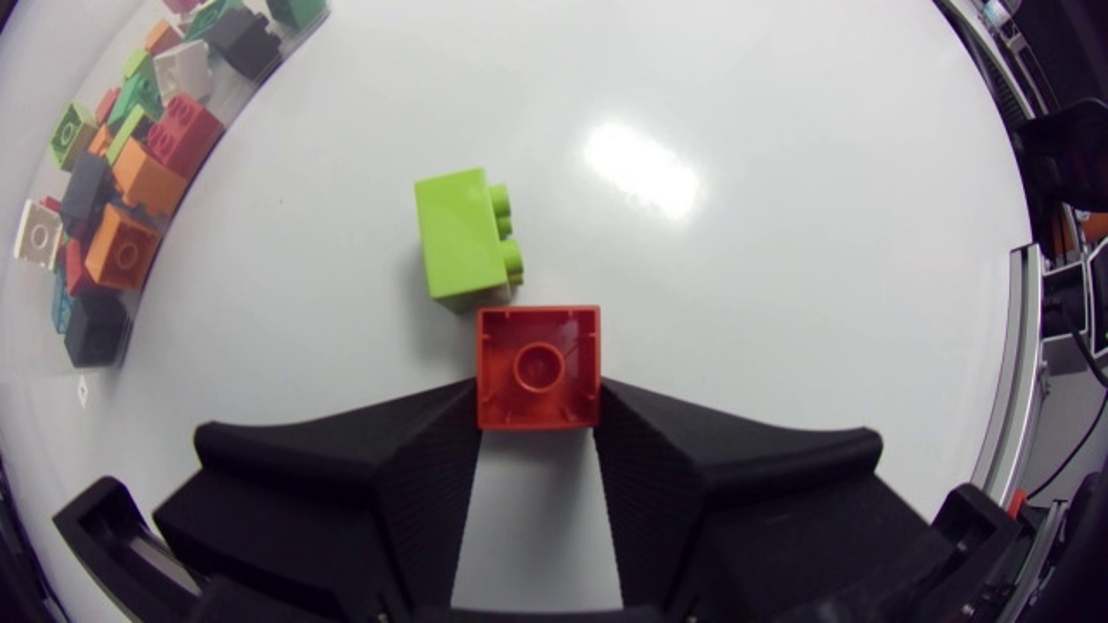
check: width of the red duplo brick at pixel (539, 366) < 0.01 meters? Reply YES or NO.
NO

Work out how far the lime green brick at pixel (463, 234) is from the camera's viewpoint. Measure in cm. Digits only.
9.4

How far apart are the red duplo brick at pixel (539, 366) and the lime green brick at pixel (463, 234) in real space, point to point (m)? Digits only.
0.039

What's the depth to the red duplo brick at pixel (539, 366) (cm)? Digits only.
10.0

